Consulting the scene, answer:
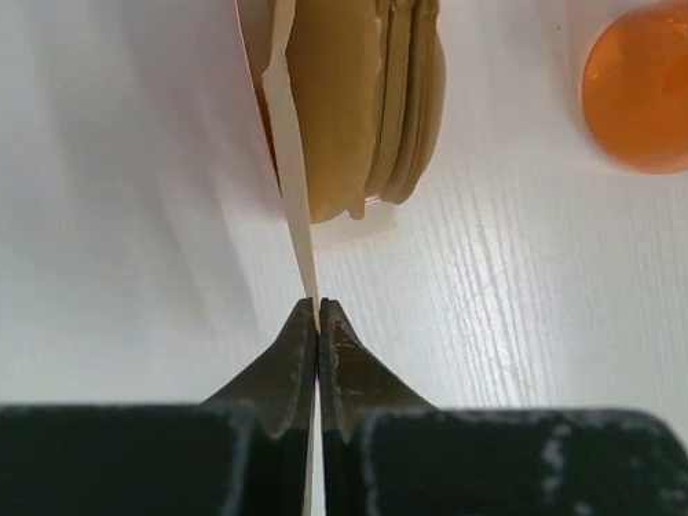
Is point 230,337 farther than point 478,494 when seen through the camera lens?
Yes

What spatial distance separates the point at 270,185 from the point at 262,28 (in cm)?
7.4

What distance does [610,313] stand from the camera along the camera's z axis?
0.303 meters

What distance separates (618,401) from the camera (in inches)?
12.13

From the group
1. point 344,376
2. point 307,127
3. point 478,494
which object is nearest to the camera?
point 478,494

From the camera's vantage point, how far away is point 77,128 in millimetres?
243

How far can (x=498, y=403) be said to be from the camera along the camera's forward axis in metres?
0.295

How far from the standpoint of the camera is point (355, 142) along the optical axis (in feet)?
0.659

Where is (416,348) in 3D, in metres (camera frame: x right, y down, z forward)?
(0.037, 0.047, 0.283)

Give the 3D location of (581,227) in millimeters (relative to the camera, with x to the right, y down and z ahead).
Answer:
(129, -16, 295)

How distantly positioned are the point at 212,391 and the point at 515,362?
160 mm

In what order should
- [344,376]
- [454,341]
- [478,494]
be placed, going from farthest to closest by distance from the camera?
[454,341], [344,376], [478,494]

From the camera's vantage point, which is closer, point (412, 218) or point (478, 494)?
point (478, 494)

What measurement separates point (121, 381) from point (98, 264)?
0.189 feet

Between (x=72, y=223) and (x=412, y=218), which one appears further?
(x=412, y=218)

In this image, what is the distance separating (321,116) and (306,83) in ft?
0.044

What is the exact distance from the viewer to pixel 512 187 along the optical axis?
11.25 inches

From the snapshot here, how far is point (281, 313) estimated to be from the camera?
0.880 feet

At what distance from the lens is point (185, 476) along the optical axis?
0.105 feet

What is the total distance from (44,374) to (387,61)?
21.0 centimetres

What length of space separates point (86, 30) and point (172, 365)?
163mm

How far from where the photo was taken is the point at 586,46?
0.287 metres

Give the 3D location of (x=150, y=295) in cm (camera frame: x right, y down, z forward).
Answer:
(-9.3, 1.8, 25.6)
